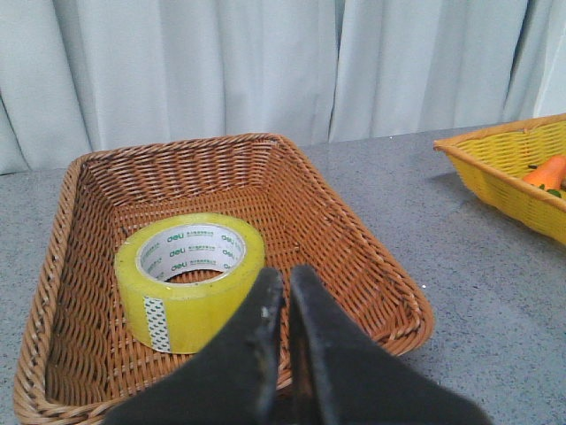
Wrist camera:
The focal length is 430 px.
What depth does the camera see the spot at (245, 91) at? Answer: 63 centimetres.
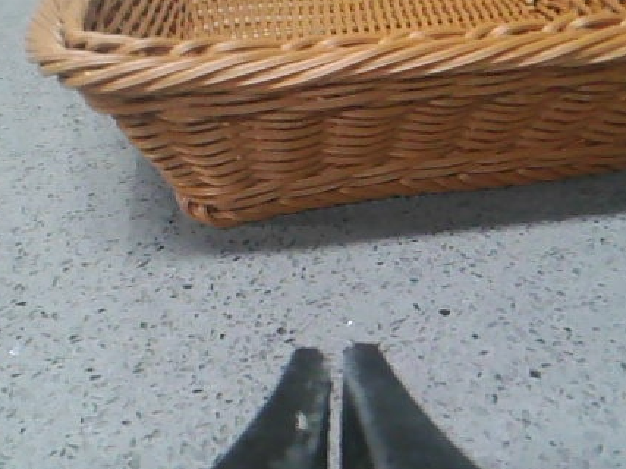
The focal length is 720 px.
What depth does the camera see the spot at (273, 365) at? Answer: 18 centimetres.
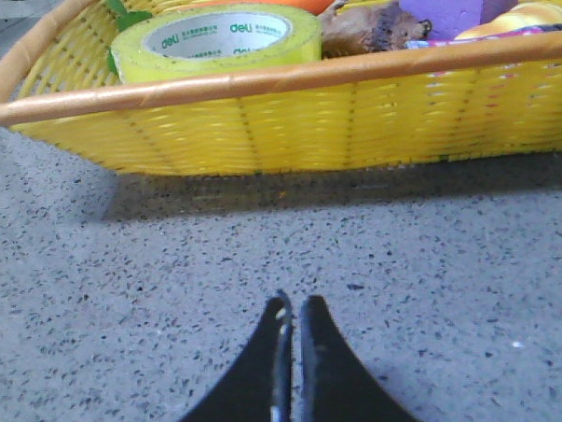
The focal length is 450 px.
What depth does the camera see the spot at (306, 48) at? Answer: 23 centimetres.
